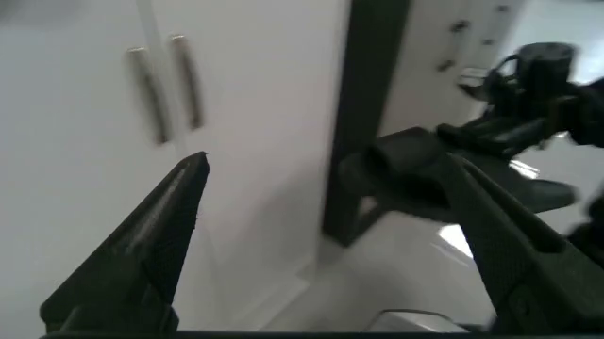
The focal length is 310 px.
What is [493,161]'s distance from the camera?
1.129 feet

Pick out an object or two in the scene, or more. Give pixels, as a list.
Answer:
- handles (189, 83)
- black slippers (416, 174)

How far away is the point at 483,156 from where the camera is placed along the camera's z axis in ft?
1.152
